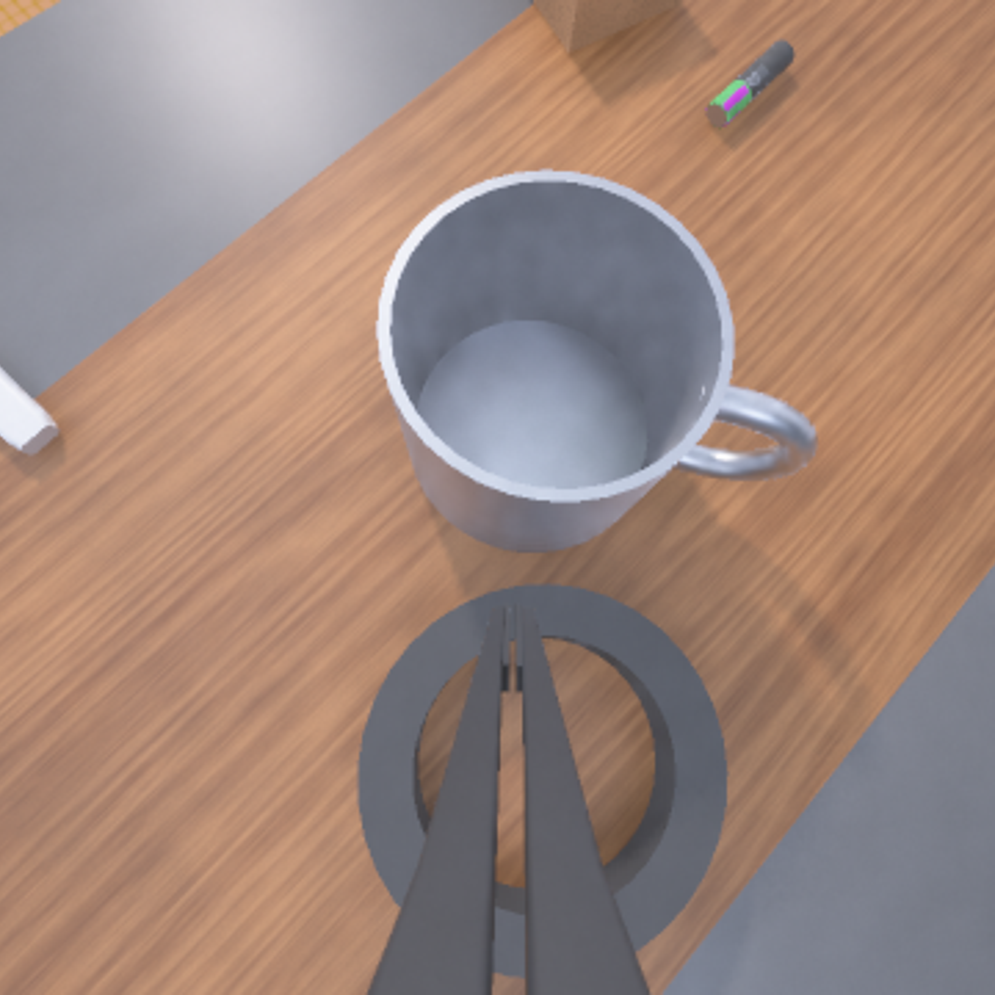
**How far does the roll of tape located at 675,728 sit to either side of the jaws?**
Right 1.9 inches.

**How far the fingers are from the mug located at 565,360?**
5.7 inches.

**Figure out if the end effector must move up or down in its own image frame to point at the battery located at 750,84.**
Up.

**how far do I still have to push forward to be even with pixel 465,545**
4.2 inches.

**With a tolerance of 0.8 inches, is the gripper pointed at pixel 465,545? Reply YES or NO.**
NO.

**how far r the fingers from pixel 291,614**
5.1 inches.

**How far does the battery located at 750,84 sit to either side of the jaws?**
Right 3.7 inches.

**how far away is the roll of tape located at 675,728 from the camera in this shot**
8.2 inches.

